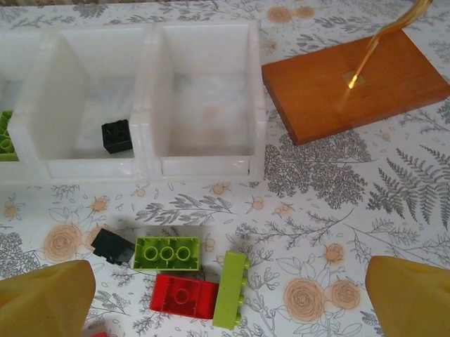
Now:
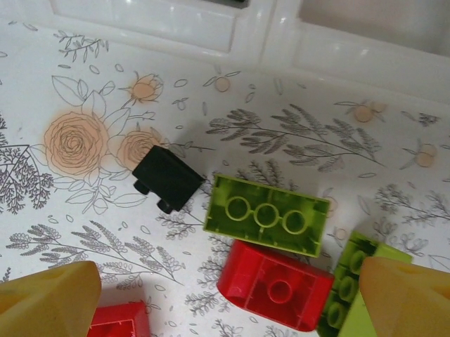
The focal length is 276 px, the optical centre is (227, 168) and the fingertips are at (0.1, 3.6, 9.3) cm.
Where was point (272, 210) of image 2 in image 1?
[170, 250]
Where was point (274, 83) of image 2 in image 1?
[168, 185]
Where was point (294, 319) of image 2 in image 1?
[192, 311]
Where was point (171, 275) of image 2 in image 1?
[122, 310]
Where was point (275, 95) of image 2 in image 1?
[170, 191]
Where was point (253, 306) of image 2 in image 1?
[166, 308]
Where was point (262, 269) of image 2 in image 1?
[168, 284]
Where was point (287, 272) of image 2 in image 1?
[184, 283]
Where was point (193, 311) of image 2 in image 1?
[138, 332]
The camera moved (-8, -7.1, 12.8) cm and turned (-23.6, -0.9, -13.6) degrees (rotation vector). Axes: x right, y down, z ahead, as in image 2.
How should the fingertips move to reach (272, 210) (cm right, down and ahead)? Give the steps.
Same point in image 1: (170, 250)
Lens distortion: small
Without the rotation = (170, 250) rotated by (23.6, 0.9, 13.6) degrees = (172, 120)
Disparity in x = 172 - 272 = -100 px
Pixels from centre = 172 - 227 = -55 px
Depth = (focal length · move right - pixels from centre · move ahead) / disparity = (276 · (-8) - (-55) · 12.8) / (-100) = (-2208 - (-704)) / (-100) = -1504 / (-100) = 15.0 cm
Right of the camera = (x - centre x) · depth / focal length = (272 - 227) · 15.0 / 276 = 2.4 cm
Down from the camera = (y - centre y) · depth / focal length = (210 - 168) · 15.0 / 276 = 2.3 cm
Offset = (right, down, depth) - fingertips = (2.4, 2.3, 15.0) - (0.1, 3.6, 9.3) = (2.3, -1.3, 5.7) cm
Between the fingers? no
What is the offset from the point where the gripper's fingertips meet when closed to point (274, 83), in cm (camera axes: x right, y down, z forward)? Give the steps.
Same point in image 1: (168, 185)
Lens distortion: small
Without the rotation = (168, 185) rotated by (23.6, 0.9, 13.6) degrees = (180, 53)
Disparity in x = 180 - 274 = -94 px
Pixels from centre = 180 - 227 = -47 px
Depth = (focal length · move right - pixels from centre · move ahead) / disparity = (276 · (-8) - (-47) · 12.8) / (-94) = (-2208 - (-601.6)) / (-94) = -1606.4 / (-94) = 17.1 cm
Right of the camera = (x - centre x) · depth / focal length = (274 - 227) · 17.1 / 276 = 2.9 cm
Down from the camera = (y - centre y) · depth / focal length = (83 - 168) · 17.1 / 276 = -5.3 cm
Offset = (right, down, depth) - fingertips = (2.9, -5.3, 17.1) - (0.1, 3.6, 9.3) = (2.8, -8.9, 7.8) cm
Between the fingers? no
